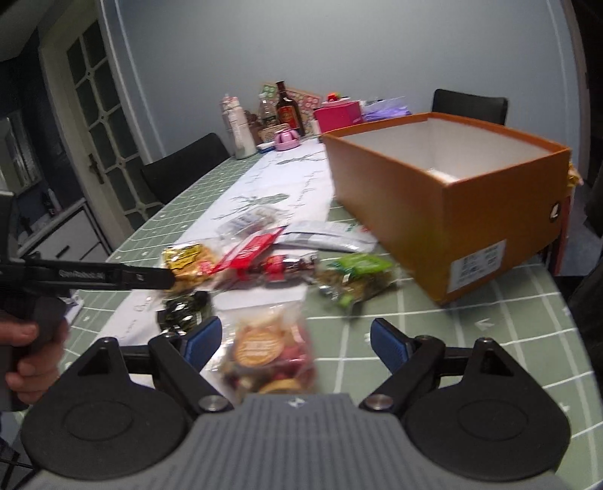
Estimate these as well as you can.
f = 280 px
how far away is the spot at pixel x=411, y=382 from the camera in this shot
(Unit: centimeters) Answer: 6.5
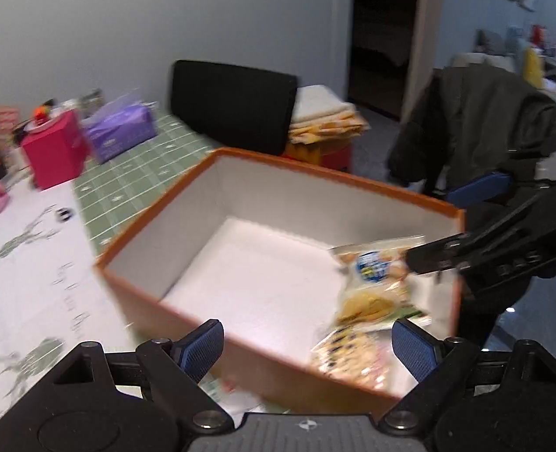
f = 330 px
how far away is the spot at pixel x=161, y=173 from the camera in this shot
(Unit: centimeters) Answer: 57.6
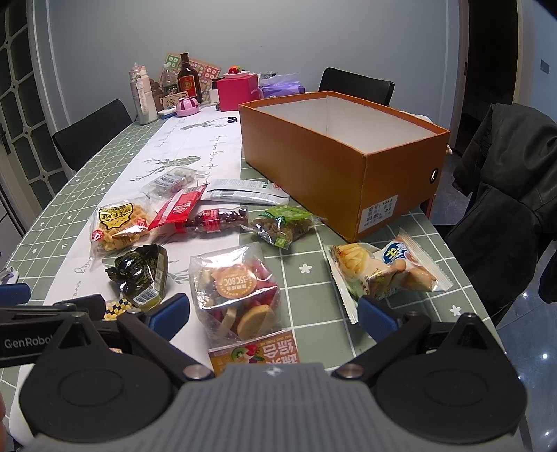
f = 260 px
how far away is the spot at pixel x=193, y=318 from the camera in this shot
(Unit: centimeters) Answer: 24.6
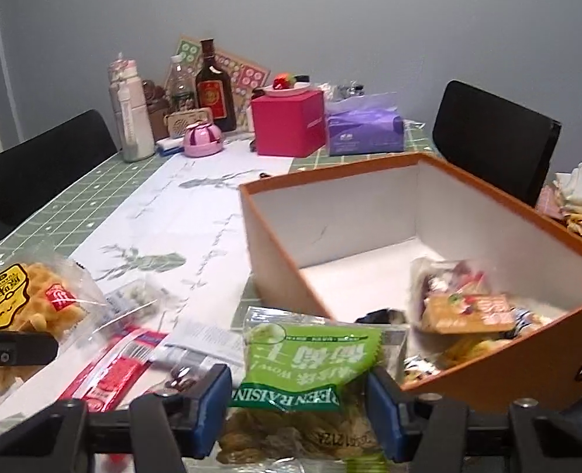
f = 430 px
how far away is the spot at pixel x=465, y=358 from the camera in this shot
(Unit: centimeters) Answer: 29.7
